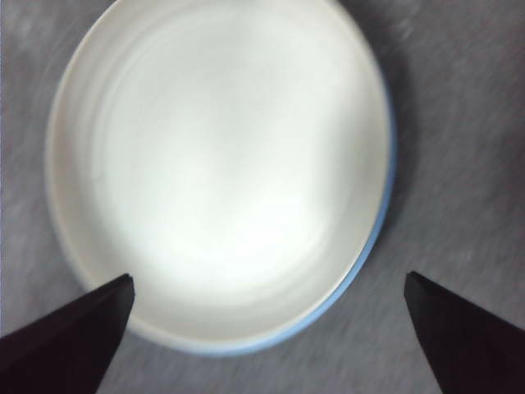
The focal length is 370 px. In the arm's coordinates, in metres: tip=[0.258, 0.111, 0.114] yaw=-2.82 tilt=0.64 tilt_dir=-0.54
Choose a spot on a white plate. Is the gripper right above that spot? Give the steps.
White plate: at (219, 170)
Spot straight below the gripper: (331, 268)
Error right in the image ≈ -0.073 m
Error up in the image ≈ 0.056 m
Image right, in the arm's axes = (cos(yaw), sin(yaw)) = (cos(-2.82), sin(-2.82)) = (-0.949, -0.316)
Image up, in the arm's axes = (-sin(yaw), cos(yaw)) = (0.316, -0.949)
Move = error right × image right + error up × image up = -0.073 × (-0.949, -0.316) + 0.056 × (0.316, -0.949) = (0.087, -0.030) m
New position = tip + move = (0.258, 0.111) + (0.087, -0.030) = (0.345, 0.081) m
Distance to move = √(0.087² + (-0.030)²) = 0.092 m
Lined up (within 0.02 m)? 0.092 ≥ 0.02, so no
